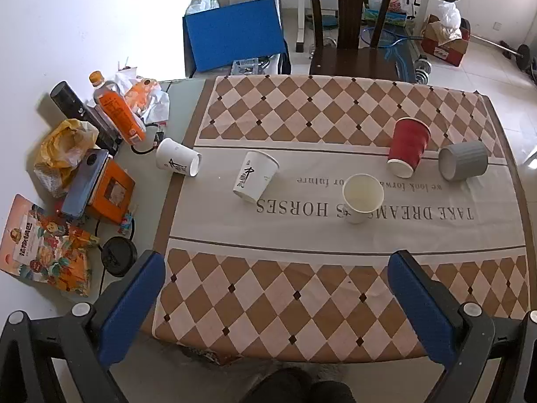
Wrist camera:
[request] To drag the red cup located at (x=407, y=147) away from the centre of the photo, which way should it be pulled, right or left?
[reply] Right
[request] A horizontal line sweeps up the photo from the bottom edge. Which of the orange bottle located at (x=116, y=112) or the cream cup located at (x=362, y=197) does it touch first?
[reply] The cream cup
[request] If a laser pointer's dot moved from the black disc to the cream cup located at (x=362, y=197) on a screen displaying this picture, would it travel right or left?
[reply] Right
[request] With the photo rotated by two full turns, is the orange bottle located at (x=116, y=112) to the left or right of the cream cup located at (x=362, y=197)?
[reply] Left
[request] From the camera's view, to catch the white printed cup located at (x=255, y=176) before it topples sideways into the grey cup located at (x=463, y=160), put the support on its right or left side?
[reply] Right
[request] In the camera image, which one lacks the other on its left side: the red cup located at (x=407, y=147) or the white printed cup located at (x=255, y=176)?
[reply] The white printed cup
